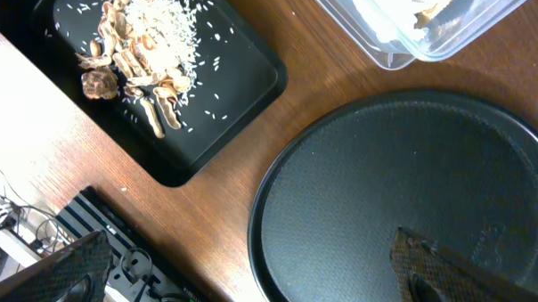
> What's the horizontal offset of the shallow black rectangular tray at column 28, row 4 from the tool tip in this view (cm)?
left: 25.0
> Would the shallow black rectangular tray remain out ahead of the end effector after it moves 10 cm forward?
Yes
> up or down in the cam view to aim at the shallow black rectangular tray
up
